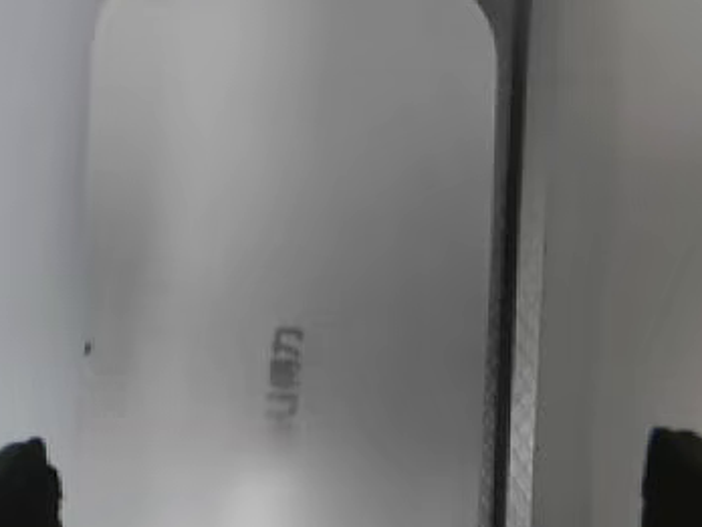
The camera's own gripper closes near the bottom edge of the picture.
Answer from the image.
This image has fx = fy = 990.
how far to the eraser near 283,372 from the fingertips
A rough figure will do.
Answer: 3 centimetres
